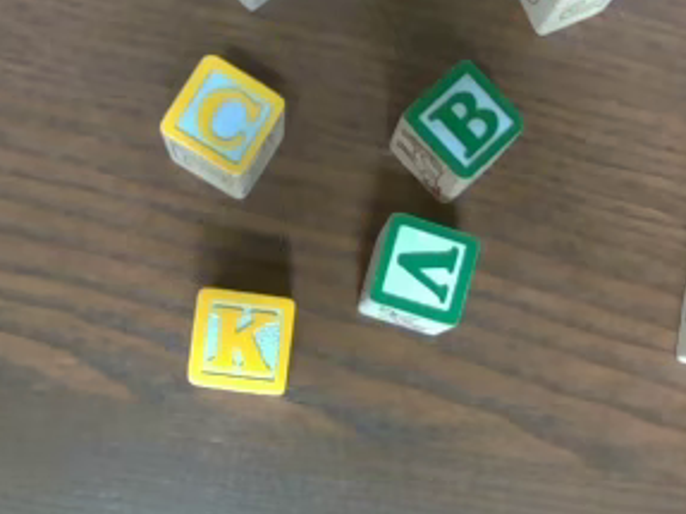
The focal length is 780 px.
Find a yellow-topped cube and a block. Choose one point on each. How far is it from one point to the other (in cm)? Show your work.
Yellow-topped cube: pixel (242, 326), depth ≈ 24.0 cm
Block: pixel (225, 120), depth ≈ 24.3 cm
Difference across the image ≈ 6.5 cm
Depth difference = 24.3 - 24.0 = 0.3 cm
Distance = √(difference across the image² + depth difference²) = √(6.5² + 0.3²) = 6.5 cm
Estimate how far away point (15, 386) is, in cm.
26.1
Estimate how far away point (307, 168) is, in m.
0.275
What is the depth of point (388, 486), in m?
0.274
